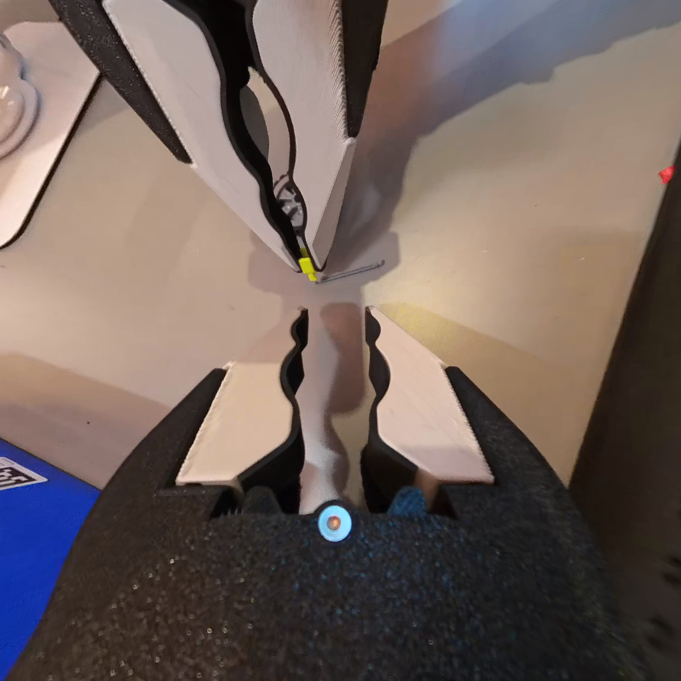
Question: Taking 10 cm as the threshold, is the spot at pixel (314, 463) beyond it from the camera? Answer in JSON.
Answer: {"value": true}

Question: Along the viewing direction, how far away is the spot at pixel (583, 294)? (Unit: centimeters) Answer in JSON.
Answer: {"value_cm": 14.0}

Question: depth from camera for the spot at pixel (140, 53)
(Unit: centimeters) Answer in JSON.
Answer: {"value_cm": 8.3}

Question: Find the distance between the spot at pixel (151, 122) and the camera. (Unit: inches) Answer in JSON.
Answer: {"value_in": 3.8}

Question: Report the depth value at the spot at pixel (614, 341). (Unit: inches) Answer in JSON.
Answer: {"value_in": 5.3}

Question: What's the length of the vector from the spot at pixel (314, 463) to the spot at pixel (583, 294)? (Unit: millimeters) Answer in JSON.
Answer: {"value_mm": 161}

